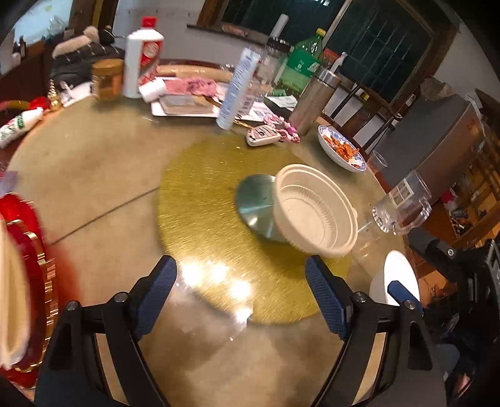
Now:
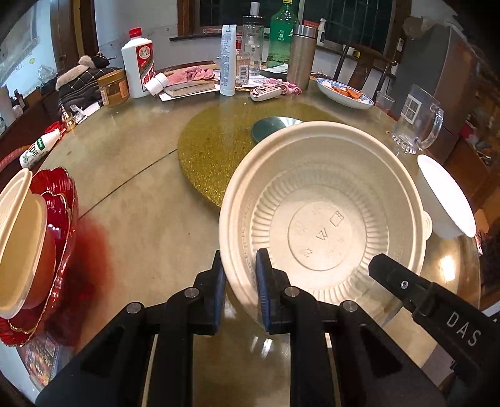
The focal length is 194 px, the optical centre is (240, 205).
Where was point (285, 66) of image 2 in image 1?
[292, 99]
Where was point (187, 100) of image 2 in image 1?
[181, 119]
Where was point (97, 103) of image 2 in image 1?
[88, 85]
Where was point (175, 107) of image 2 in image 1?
[165, 123]
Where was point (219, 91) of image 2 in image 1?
[215, 119]
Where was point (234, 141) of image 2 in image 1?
[216, 201]
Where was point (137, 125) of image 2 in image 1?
[121, 136]
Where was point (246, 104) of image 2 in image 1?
[239, 147]
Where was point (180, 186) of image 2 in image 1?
[153, 239]
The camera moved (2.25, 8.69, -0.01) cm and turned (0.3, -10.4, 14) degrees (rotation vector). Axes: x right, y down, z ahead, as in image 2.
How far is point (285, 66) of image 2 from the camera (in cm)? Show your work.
Same point in image 1: (292, 99)
Lens distortion: too large to triangulate
Depth by eye ≈ 54.0 cm
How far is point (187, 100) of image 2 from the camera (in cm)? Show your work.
Same point in image 1: (181, 119)
Lens distortion: too large to triangulate
Depth by eye ≈ 39.0 cm
